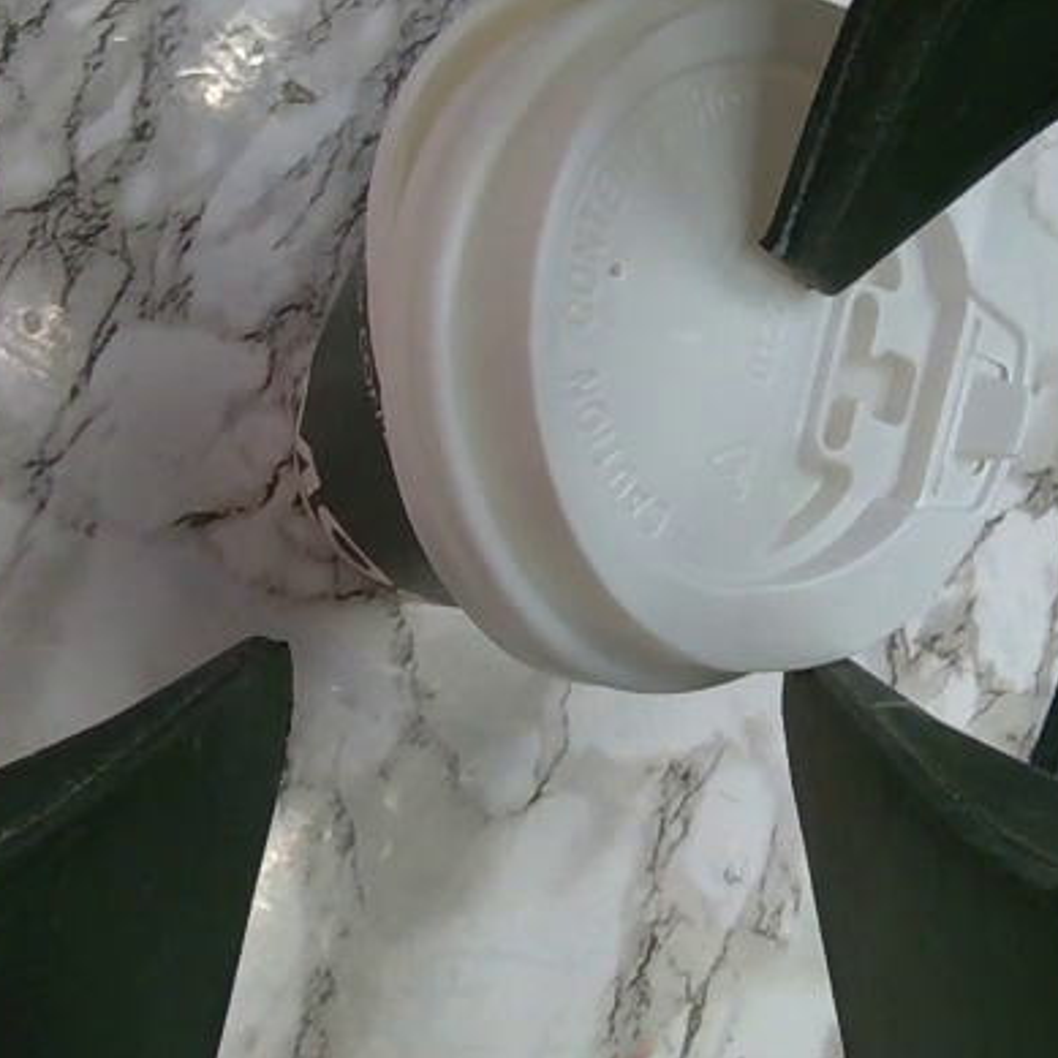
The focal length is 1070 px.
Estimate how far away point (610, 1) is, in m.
0.113
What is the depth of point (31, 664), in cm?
19.5
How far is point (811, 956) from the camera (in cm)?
28.2
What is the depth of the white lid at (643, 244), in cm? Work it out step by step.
True span ~ 7.9 cm
Endpoints: (548, 8), (812, 661)
Span in pixels = sqrt((812 - 548)**2 + (661 - 8)**2) = 704 px
Distance from the camera = focal length * true span / span in pixels = 1070 * 7.9 / 704 = 12.0 cm
